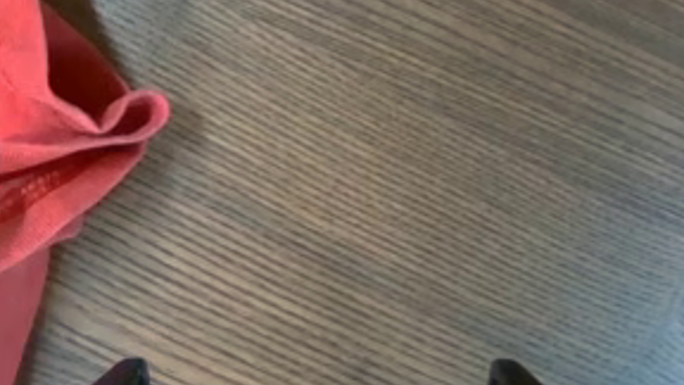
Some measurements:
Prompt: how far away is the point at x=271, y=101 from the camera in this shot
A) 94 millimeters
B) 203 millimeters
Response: B

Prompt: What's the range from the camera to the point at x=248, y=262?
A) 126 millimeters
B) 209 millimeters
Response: B

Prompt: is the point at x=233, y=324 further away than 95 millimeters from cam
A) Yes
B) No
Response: A

